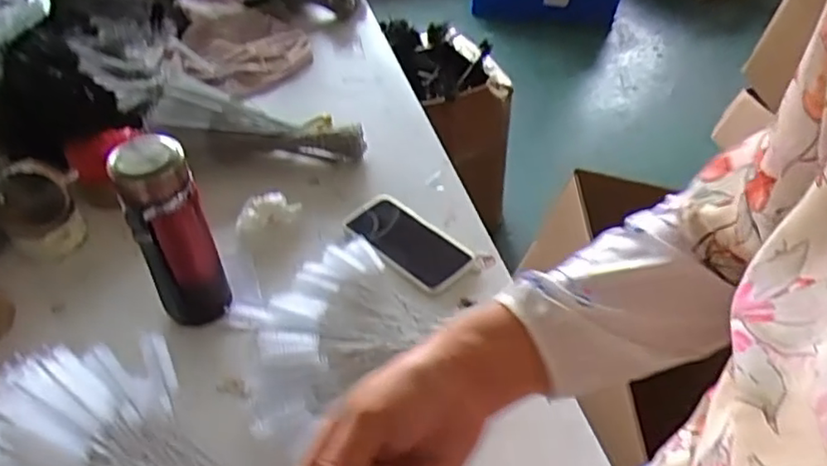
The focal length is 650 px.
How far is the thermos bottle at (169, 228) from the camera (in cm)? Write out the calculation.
Edge pixels: (135, 134), (208, 321)
Real span across the view ≈ 20.2 cm
Span in pixels = √((208 − 135)² + (321 − 134)²) = 201 px
Distance = focal length × real span / span in pixels = 650 × 20.2 / 201 = 65.3 cm
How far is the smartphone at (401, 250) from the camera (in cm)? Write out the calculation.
Edge pixels: (360, 208), (458, 278)
Real span across the view ≈ 14.9 cm
Span in pixels = √((458 − 360)² + (278 − 208)²) = 120 px
Distance = focal length × real span / span in pixels = 650 × 14.9 / 120 = 80.7 cm
